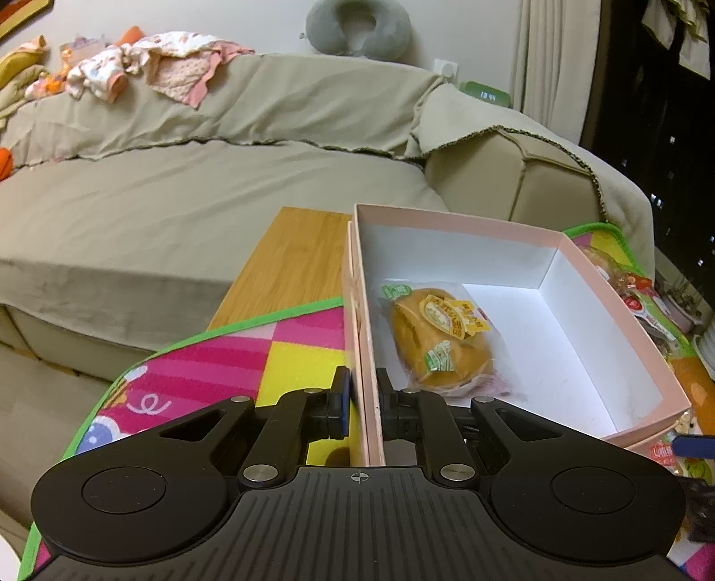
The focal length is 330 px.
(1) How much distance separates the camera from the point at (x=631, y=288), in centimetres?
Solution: Roughly 23.8 centimetres.
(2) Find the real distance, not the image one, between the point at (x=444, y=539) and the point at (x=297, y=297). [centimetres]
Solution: Roughly 22.2 centimetres.
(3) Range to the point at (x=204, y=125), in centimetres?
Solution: Roughly 75.3 centimetres.
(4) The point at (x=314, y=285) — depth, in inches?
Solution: Roughly 10.3 inches.
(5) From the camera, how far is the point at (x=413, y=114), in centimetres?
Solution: Roughly 69.4 centimetres.
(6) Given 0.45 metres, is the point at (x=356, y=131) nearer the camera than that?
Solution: Nope.
